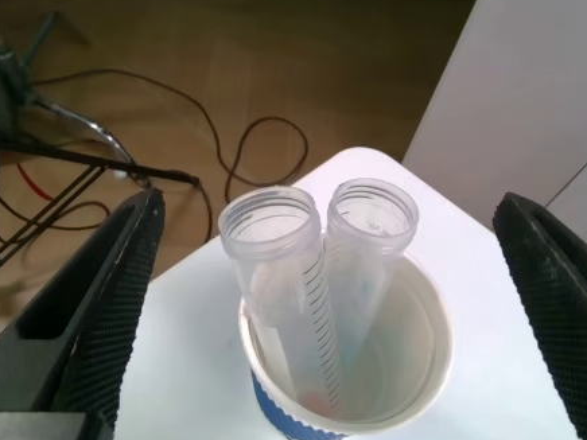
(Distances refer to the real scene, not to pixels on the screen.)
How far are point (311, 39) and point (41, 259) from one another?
128.1 cm

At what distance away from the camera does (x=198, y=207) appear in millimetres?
1205

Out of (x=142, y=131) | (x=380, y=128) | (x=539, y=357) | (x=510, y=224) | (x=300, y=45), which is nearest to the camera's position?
(x=510, y=224)

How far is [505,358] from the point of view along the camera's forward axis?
25.1 centimetres

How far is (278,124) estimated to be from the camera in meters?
1.446

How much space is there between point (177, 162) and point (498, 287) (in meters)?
1.157

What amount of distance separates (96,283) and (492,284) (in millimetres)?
257

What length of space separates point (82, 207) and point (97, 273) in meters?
1.171

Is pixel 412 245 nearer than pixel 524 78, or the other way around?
pixel 412 245

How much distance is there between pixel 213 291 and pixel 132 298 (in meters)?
0.161

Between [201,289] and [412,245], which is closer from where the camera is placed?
[201,289]

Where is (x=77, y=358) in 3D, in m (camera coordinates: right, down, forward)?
(-0.036, 0.023, 0.072)

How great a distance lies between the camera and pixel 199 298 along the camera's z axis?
0.825ft

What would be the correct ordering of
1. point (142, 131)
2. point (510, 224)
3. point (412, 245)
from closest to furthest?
point (510, 224) → point (412, 245) → point (142, 131)

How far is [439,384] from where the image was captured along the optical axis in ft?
0.469

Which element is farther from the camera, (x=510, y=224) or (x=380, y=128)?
(x=380, y=128)

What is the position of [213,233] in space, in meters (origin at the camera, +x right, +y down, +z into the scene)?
(-0.215, 0.036, 1.163)

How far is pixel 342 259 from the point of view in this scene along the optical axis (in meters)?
0.160

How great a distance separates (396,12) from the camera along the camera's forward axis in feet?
6.343

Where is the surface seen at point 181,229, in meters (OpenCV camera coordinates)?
(-0.301, 0.025, 1.162)

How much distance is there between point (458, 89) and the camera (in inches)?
35.82

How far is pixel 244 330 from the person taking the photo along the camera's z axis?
0.150 meters
